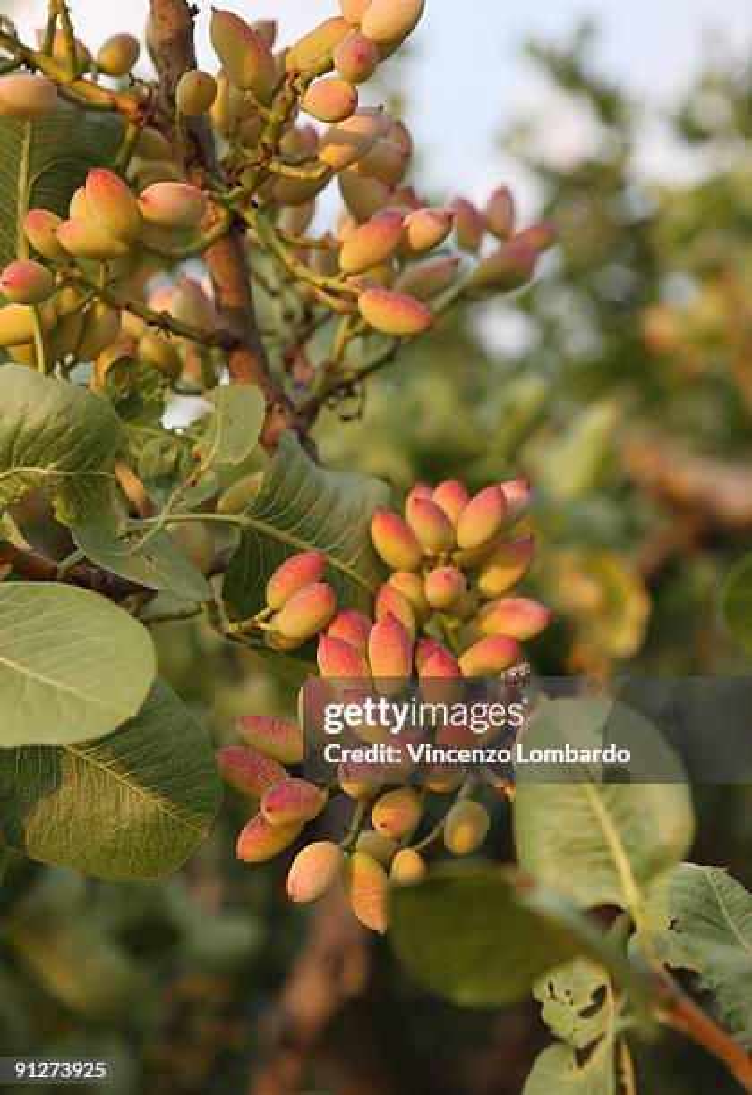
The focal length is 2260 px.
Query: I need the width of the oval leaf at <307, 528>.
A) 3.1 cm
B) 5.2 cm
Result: B
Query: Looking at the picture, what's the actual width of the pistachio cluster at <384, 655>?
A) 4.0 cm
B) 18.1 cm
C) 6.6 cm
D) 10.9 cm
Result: C
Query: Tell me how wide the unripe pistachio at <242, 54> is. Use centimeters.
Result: 1.3 cm
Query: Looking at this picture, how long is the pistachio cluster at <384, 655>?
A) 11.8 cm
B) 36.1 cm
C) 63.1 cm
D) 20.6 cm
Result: A
